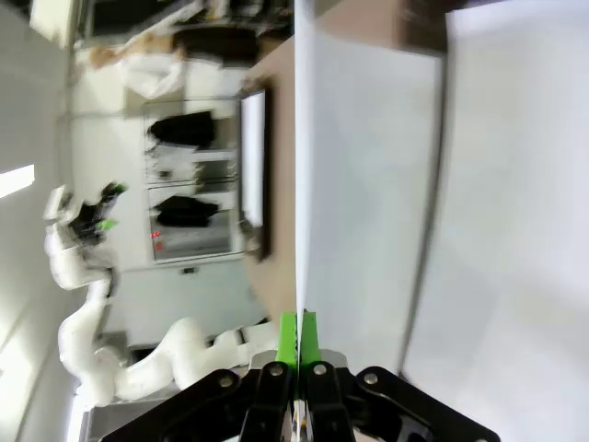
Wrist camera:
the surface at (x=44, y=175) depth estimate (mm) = 2806
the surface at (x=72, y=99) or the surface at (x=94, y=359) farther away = surface at (x=72, y=99)
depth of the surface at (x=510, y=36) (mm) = 148
